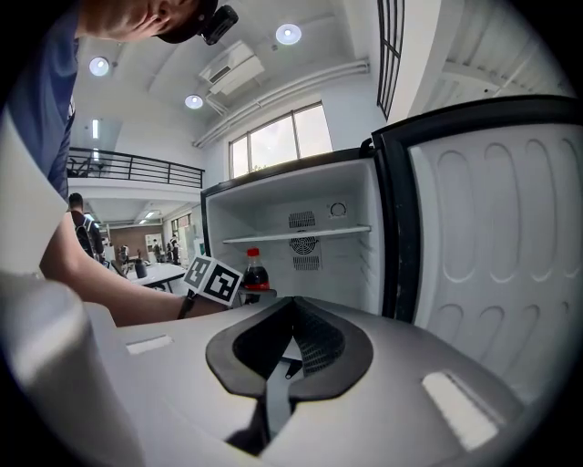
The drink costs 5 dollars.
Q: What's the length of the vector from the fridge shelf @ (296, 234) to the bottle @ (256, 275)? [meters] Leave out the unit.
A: 0.14
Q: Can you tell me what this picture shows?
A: A person wearing a cap reaches toward an open, mostly empty white fridge in a bright indoor space, with a gripper in the foreground.
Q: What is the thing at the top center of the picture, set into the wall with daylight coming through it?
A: Window
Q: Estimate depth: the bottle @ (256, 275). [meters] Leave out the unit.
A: 0.32
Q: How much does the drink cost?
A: The drink costs 5 dollars.
